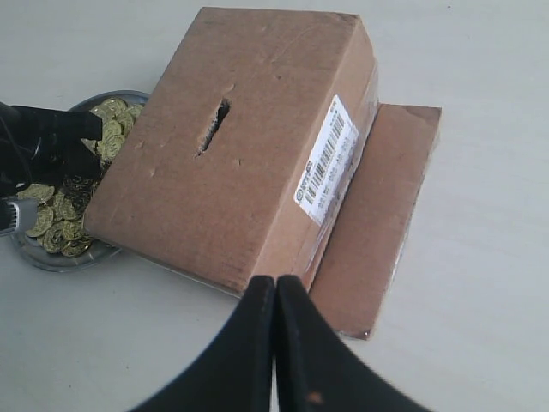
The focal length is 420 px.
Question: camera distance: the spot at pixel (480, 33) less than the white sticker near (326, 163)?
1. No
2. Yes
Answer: 1

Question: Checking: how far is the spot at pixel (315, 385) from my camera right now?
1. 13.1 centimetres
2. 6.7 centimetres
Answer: 2

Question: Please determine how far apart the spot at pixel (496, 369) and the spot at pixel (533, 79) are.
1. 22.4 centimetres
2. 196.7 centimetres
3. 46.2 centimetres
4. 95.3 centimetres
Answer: 1

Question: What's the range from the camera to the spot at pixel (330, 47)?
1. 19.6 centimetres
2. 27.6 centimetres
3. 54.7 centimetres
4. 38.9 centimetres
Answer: 2

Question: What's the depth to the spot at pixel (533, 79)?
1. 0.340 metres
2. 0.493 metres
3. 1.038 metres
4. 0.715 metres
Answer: 1

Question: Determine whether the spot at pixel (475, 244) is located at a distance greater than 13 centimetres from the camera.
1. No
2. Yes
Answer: 2

